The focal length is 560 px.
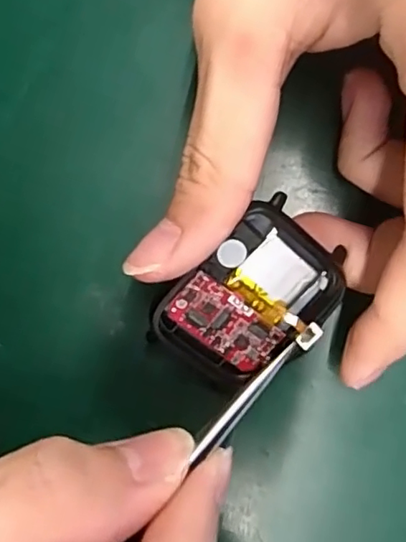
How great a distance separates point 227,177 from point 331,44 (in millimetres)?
39

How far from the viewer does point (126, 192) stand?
0.533 feet

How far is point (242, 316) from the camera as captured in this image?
0.145 metres

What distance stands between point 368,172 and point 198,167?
0.050 m

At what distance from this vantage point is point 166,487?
12.3cm

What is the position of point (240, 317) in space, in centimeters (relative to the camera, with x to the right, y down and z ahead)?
(1.0, 1.1, 14.5)

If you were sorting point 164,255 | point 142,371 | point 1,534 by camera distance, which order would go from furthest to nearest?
point 142,371
point 164,255
point 1,534

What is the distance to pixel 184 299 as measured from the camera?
0.142m

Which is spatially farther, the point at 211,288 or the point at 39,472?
the point at 211,288

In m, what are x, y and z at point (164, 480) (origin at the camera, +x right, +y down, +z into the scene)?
(-0.007, 0.042, 0.124)

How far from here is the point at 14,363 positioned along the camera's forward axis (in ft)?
0.532

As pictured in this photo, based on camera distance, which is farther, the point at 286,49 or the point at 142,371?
the point at 142,371

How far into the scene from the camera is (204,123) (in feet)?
0.404

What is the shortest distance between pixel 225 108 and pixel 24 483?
8.4 centimetres

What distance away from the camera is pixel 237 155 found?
0.124m

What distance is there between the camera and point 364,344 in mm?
128

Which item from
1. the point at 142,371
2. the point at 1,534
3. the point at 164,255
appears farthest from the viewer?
the point at 142,371

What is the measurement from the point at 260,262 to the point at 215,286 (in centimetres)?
1.3

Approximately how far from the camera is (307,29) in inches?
4.55

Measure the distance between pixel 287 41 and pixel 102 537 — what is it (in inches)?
4.19

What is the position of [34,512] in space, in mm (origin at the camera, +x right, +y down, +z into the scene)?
(-30, 42, 109)

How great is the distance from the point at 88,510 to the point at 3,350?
0.211ft
